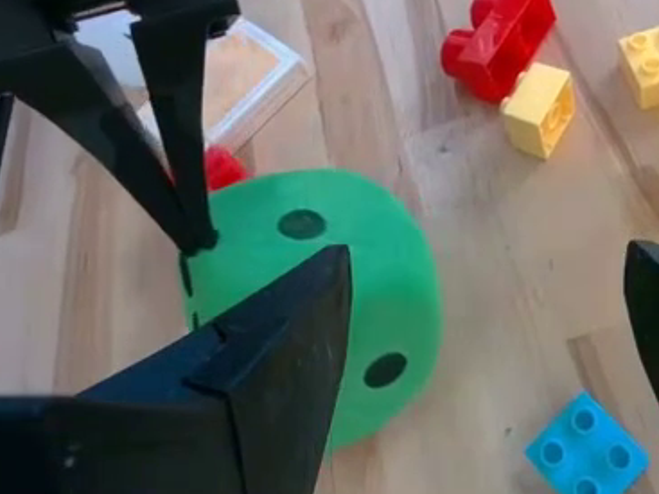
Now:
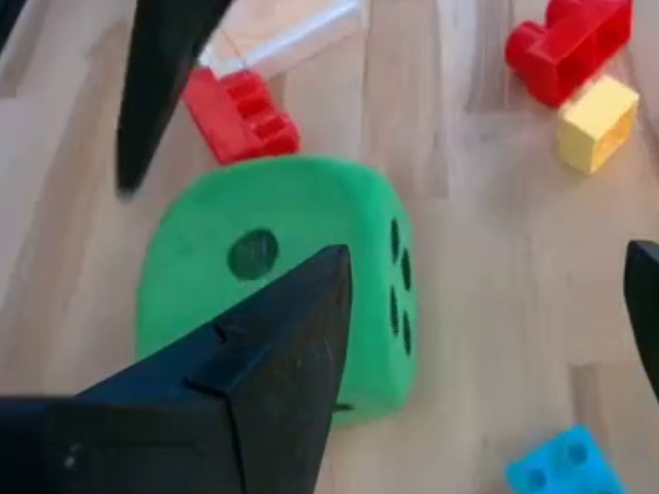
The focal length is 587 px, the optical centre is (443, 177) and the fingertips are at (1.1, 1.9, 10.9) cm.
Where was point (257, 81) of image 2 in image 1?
[225, 154]
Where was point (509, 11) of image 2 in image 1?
[439, 24]
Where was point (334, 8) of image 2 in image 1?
[280, 67]
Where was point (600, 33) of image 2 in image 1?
[523, 22]
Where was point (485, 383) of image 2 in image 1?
[493, 375]
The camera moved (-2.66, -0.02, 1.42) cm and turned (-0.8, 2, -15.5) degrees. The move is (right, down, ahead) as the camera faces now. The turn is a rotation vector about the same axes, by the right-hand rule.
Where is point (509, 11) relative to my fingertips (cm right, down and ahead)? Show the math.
Match in image 1: (439, 24)
Lens distortion: small
Corrected for the turn = (439, 24) rotated by (0.8, -2, 15.5) degrees = (461, 17)
Shift in x = 461 - 509 = -48 px
Pixels from centre = 461 - 443 = 18 px
Depth = (focal length · move right - pixels from centre · move ahead) / shift = (587 · (-2.66) - 18 · 1.42) / (-48) = (-1561.42 - 25.56) / (-48) = -1586.98 / (-48) = 33.1 cm
Right of the camera = (x - centre x) · depth / focal length = (509 - 443) · 33.1 / 587 = 3.7 cm
Down from the camera = (y - centre y) · depth / focal length = (11 - 177) · 33.1 / 587 = -9.4 cm
Offset = (right, down, depth) - fingertips = (3.7, -9.4, 33.1) - (1.1, 1.9, 10.9) = (2.6, -11.3, 22.2) cm
Between the fingers? no
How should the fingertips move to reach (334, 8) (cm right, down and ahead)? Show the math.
Match in image 1: (280, 67)
Lens distortion: small
Corrected for the turn = (280, 67) rotated by (0.8, -2, 15.5) degrees = (294, 15)
Shift in x = 294 - 334 = -40 px
Pixels from centre = 294 - 443 = -149 px
Depth = (focal length · move right - pixels from centre · move ahead) / shift = (587 · (-2.66) - (-149) · 1.42) / (-40) = (-1561.42 - (-211.58)) / (-40) = -1349.84 / (-40) = 33.7 cm
Right of the camera = (x - centre x) · depth / focal length = (334 - 443) · 33.7 / 587 = -6.3 cm
Down from the camera = (y - centre y) · depth / focal length = (8 - 177) · 33.7 / 587 = -9.7 cm
Offset = (right, down, depth) - fingertips = (-6.3, -9.7, 33.7) - (1.1, 1.9, 10.9) = (-7.4, -11.6, 22.8) cm
Between the fingers? no
